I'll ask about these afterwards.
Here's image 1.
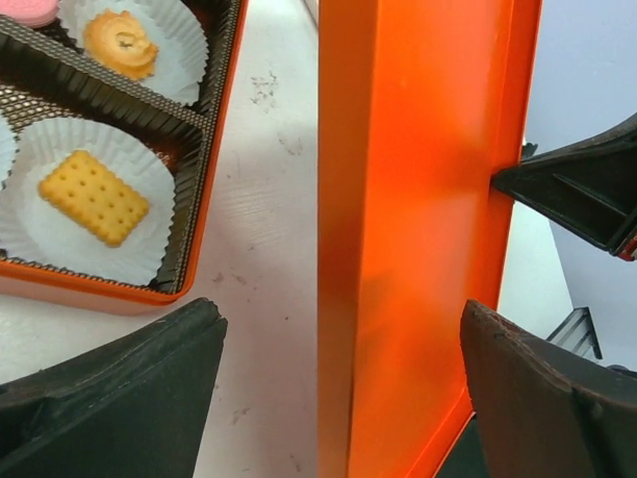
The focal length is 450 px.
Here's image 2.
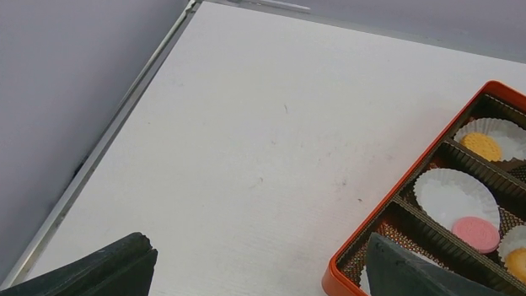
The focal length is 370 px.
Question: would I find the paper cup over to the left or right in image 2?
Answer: right

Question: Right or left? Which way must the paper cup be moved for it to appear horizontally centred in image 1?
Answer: right

